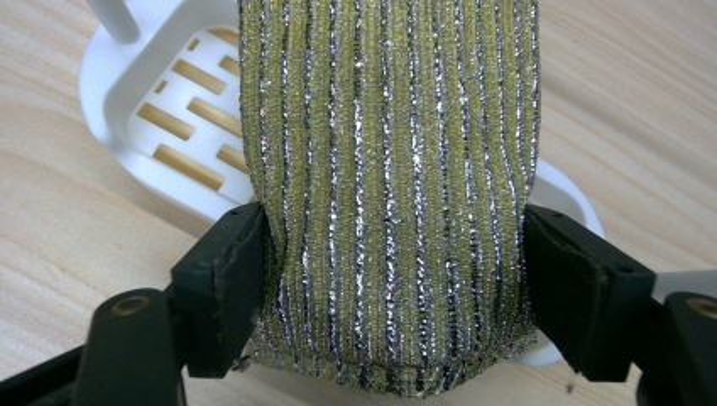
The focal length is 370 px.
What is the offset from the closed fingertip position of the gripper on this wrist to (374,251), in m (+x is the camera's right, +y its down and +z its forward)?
(-0.005, 0.004, -0.034)

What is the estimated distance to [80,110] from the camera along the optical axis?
12.4 centimetres

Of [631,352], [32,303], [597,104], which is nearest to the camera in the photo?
[631,352]

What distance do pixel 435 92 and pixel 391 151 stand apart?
16 millimetres

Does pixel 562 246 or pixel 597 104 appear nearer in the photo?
pixel 562 246

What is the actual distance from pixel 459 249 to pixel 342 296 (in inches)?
1.08

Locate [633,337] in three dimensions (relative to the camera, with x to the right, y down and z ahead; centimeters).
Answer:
(5.0, 2.4, 6.6)

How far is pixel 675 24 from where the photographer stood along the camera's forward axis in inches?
7.48

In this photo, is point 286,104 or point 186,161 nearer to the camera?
point 286,104

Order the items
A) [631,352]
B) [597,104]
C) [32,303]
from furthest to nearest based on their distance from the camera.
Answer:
1. [597,104]
2. [32,303]
3. [631,352]

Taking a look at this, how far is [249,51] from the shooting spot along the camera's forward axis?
0.276 feet

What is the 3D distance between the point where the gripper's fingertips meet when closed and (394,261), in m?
0.034

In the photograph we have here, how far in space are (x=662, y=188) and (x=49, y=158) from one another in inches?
9.49

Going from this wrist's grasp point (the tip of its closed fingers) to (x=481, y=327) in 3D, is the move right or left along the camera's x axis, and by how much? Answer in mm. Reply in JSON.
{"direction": "right", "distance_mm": 19}

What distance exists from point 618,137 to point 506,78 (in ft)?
0.381

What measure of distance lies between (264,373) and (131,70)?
98 mm

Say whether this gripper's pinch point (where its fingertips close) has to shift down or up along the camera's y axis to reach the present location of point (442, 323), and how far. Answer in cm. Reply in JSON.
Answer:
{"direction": "down", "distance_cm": 2.0}

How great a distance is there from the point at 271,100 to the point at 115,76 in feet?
0.170

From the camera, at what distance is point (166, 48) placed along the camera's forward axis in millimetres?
113

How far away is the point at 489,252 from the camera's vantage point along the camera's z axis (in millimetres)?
82

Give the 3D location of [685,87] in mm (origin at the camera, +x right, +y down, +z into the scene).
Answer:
(162, -57, 181)

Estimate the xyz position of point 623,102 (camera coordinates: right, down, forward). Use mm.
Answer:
(124, -47, 171)

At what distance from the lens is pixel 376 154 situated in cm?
7.9

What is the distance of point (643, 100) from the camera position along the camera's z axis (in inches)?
6.82

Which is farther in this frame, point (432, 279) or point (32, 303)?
point (32, 303)

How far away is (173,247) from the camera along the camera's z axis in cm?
12.0

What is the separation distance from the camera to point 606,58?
17.5 cm
